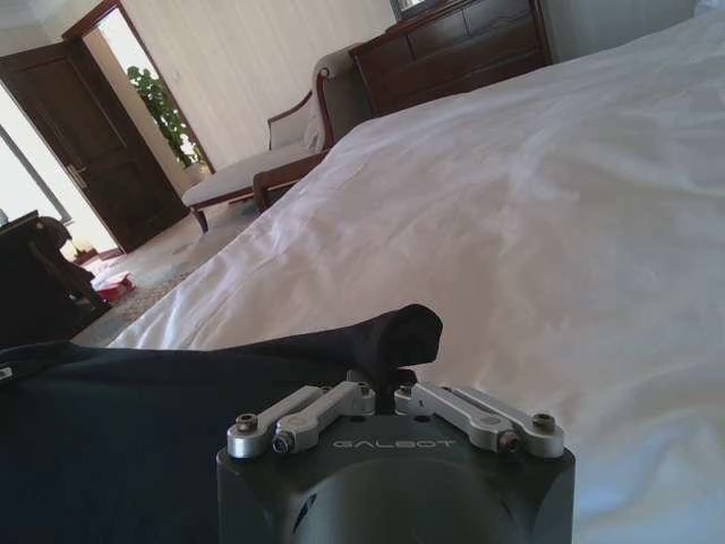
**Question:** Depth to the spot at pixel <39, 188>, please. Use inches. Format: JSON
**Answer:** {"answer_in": 180.4}

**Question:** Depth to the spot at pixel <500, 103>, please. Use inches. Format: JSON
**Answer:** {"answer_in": 40.9}

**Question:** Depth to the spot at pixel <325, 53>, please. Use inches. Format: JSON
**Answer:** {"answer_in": 136.0}

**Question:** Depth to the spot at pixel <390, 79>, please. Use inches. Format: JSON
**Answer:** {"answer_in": 114.5}

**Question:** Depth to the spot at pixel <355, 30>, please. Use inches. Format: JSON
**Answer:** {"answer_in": 128.9}

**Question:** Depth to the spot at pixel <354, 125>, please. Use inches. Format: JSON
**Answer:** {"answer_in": 126.9}

